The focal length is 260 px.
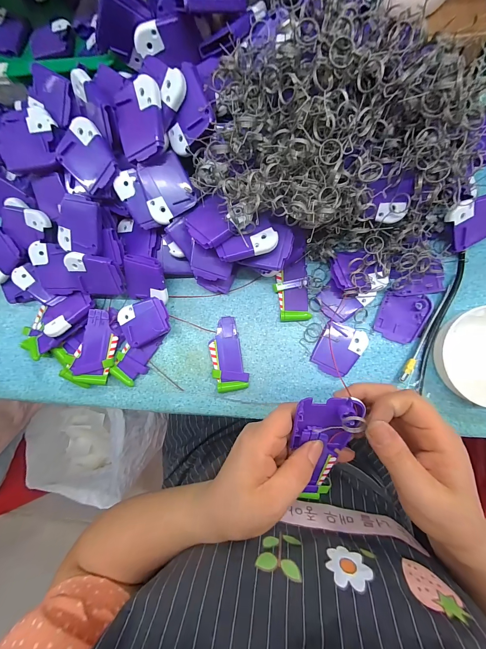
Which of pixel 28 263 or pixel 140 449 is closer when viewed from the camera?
pixel 28 263

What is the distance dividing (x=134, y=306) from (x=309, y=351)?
22.3 cm

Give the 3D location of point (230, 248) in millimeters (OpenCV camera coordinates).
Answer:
(-13, -78, 267)

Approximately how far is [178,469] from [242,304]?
1.033 feet

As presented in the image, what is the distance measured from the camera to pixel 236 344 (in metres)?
0.322

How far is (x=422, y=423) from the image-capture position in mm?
193

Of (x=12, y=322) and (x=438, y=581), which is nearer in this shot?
(x=438, y=581)

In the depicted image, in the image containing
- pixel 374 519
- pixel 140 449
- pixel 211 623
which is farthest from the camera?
pixel 140 449

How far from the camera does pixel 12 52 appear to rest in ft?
1.259

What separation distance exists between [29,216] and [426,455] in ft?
1.505

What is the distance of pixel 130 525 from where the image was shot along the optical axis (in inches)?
10.26

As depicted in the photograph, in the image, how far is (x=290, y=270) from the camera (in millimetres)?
326

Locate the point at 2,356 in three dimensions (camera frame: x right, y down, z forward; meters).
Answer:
(-0.326, 0.043, 0.353)

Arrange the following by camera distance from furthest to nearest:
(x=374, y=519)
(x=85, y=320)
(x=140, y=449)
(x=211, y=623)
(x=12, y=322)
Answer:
(x=140, y=449) > (x=12, y=322) > (x=85, y=320) > (x=374, y=519) > (x=211, y=623)

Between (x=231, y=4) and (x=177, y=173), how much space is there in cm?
14.3

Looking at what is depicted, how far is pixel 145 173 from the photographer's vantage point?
0.880ft

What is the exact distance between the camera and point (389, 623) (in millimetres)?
174

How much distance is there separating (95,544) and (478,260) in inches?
21.14

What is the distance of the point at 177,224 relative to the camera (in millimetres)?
285

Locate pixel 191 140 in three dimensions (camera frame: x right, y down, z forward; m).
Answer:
(-0.050, -0.179, 0.254)

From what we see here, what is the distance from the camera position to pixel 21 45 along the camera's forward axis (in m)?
0.382

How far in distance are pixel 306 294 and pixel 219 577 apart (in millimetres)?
278

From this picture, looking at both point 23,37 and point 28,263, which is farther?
point 23,37
